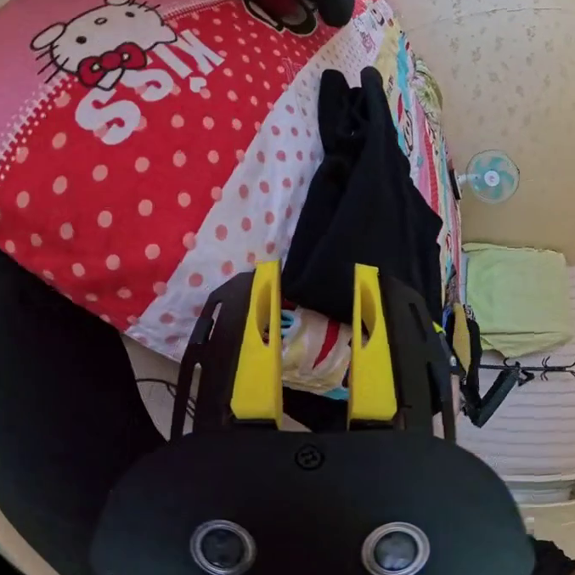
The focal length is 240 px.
Measured in 3D, the distance from the spot at pixel (146, 279) to the spot at pixel (421, 444) is 0.14 meters.
Of the spot at pixel (326, 53) and the spot at pixel (529, 334), the one nearer the lens is the spot at pixel (326, 53).
Of the spot at pixel (421, 444) and the spot at pixel (220, 76), the one with the larger depth is the spot at pixel (220, 76).
The camera depth at the spot at pixel (260, 177) is 0.17 meters.
